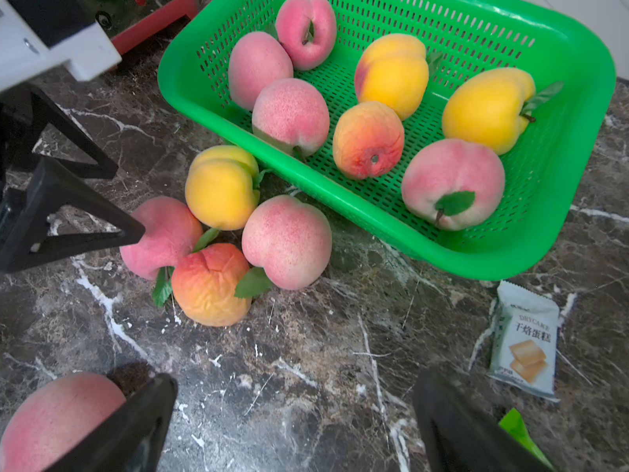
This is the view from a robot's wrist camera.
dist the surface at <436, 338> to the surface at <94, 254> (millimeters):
383
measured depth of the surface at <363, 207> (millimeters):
198
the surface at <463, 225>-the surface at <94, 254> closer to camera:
surface at <463, 225>
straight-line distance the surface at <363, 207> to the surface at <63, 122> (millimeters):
255
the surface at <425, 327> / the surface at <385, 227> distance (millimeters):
128
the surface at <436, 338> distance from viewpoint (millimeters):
263
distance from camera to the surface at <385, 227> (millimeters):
194
